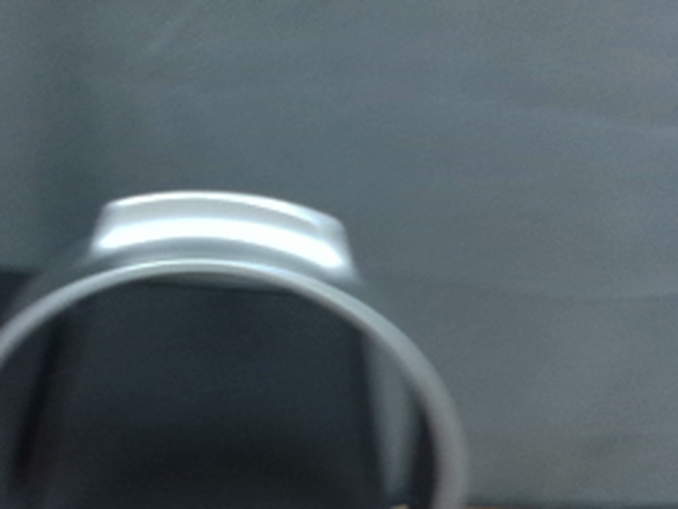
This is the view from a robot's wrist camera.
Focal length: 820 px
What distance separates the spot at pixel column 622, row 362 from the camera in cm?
about 59.9 cm
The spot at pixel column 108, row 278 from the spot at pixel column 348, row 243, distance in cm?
about 35.4 cm
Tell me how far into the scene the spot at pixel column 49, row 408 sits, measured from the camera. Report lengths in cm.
about 28.3 cm
